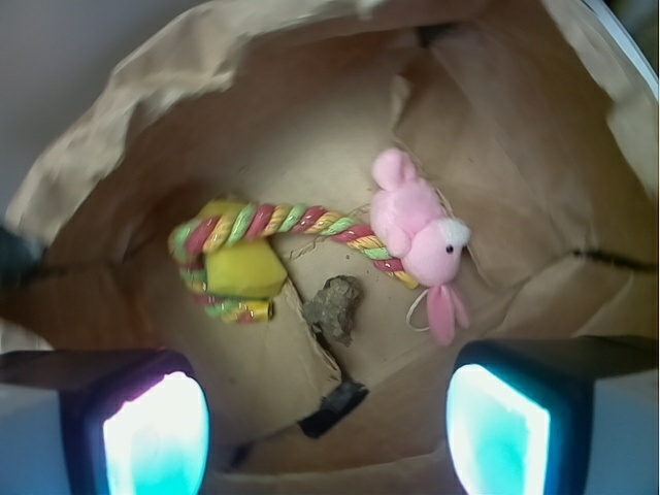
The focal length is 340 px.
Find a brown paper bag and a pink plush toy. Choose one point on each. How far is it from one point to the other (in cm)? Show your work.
Brown paper bag: pixel (253, 100), depth ≈ 19.9 cm
Pink plush toy: pixel (410, 221), depth ≈ 18.6 cm
Offset across the image ≈ 11.5 cm
Depth offset = 19.9 − 18.6 = 1.3 cm
Distance = √(offset across the image² + depth offset²) = √(11.5² + 1.3²) = 11.6 cm
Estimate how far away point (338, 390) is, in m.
0.219
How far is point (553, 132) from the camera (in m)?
0.178
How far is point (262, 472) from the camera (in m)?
0.230
